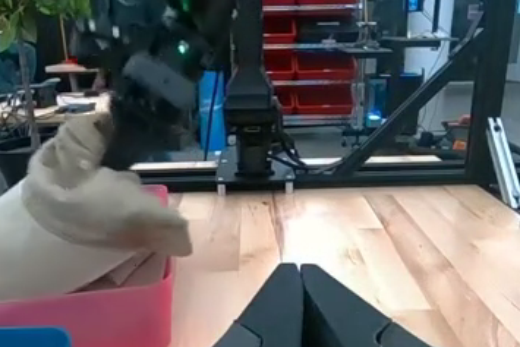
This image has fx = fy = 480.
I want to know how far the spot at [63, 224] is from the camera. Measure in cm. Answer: 37.3 cm
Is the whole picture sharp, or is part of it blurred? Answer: Part of it is blurred, at the upper left.
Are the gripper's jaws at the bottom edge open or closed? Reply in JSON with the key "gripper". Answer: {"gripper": "closed"}
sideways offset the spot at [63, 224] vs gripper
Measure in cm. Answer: left: 16.4 cm
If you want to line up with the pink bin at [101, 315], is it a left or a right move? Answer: left
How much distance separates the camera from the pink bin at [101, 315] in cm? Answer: 37.1 cm
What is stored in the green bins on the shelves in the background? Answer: The bins on the shelves are red, not green.
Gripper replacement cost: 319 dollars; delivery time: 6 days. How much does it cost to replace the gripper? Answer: 319 dollars
